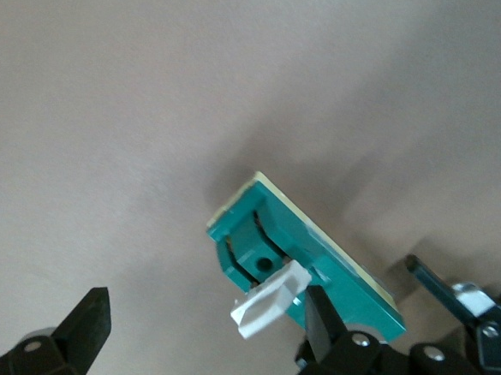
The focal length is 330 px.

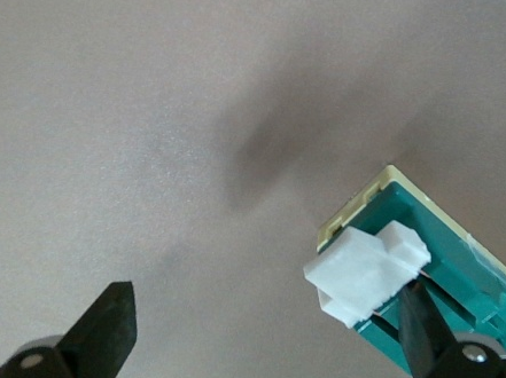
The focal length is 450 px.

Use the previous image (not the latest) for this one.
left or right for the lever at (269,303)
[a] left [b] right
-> [b]
